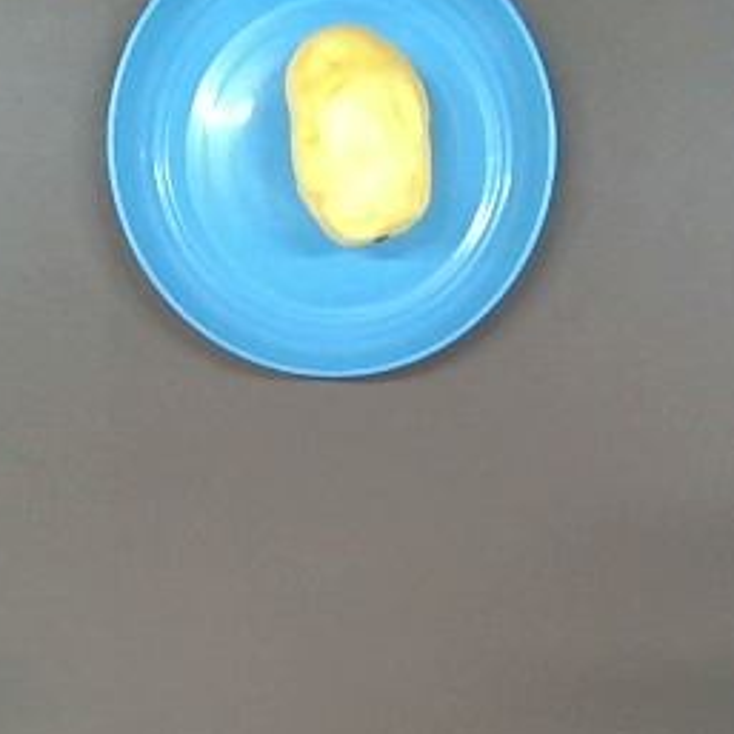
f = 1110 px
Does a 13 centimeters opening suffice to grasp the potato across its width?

yes

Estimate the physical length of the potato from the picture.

9.0 centimeters

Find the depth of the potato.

46.1 centimeters

